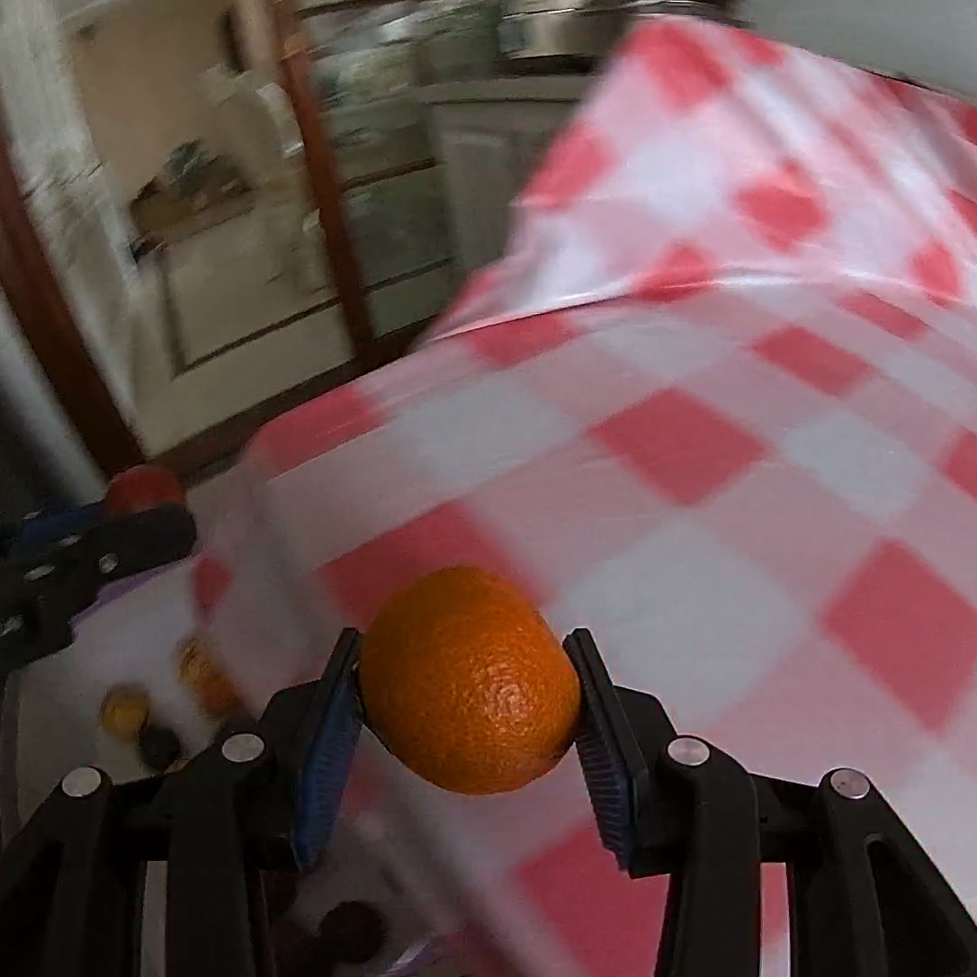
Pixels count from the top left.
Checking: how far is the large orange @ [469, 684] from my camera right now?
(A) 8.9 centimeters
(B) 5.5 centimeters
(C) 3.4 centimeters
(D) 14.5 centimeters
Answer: A
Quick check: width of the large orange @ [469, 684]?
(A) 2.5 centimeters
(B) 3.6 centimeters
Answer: B
